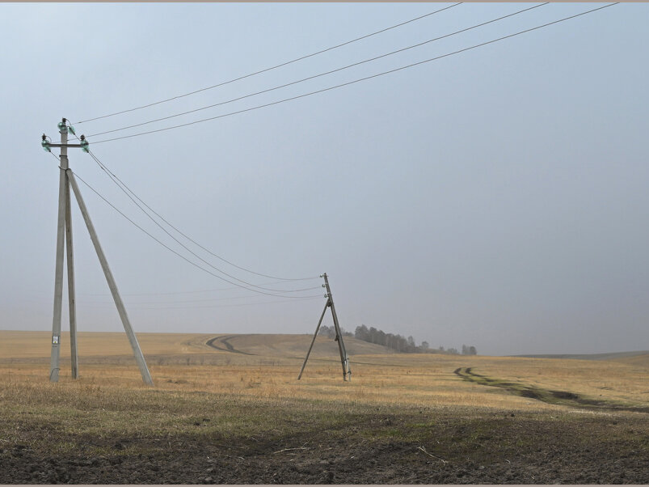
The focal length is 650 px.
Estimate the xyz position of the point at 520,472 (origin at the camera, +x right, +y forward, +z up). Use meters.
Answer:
(3.06, 10.28, -3.57)

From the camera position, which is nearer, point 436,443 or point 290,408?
point 436,443

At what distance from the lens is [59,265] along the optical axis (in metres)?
32.0

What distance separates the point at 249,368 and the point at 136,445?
49.1 meters

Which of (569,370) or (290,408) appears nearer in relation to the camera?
(290,408)

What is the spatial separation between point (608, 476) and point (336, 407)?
1188 centimetres

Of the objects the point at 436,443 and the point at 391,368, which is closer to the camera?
the point at 436,443

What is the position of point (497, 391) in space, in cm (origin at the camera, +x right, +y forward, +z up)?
(996, 3800, -853)

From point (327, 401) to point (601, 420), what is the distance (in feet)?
30.3

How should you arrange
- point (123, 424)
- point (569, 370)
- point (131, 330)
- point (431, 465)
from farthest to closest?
point (569, 370)
point (131, 330)
point (123, 424)
point (431, 465)

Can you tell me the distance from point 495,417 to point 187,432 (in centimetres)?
832

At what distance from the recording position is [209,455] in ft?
37.5

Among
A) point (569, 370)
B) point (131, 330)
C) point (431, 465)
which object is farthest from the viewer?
point (569, 370)

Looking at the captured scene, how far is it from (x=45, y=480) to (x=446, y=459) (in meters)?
6.52

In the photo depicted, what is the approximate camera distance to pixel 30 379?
2994cm

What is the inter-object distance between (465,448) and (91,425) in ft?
25.9

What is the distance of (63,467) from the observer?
9.90 metres

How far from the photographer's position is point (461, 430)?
13.8 meters

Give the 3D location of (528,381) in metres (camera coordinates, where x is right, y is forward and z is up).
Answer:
(16.10, 52.03, -10.89)

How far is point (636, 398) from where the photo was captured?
3266 centimetres

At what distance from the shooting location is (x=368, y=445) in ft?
40.3

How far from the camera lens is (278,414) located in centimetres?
1779

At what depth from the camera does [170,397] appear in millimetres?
21468
